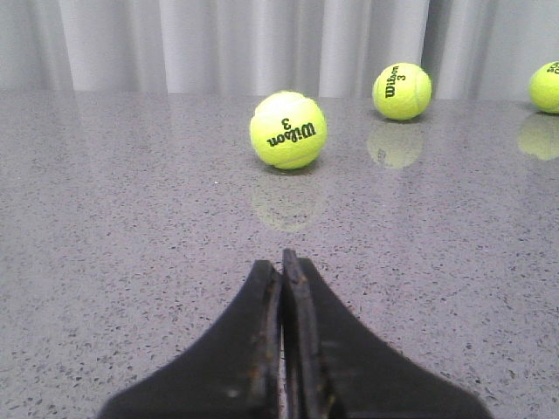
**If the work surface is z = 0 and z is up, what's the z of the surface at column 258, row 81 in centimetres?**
Its height is 2.1 cm.

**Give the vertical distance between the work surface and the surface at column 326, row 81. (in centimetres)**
Its height is 2.0 cm.

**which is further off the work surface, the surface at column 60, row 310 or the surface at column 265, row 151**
It's the surface at column 265, row 151.

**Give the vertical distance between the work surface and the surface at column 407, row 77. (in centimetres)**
Its height is 5.8 cm.

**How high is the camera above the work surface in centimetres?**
It's 14.8 cm up.

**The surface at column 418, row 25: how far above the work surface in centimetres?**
Its height is 9.9 cm.

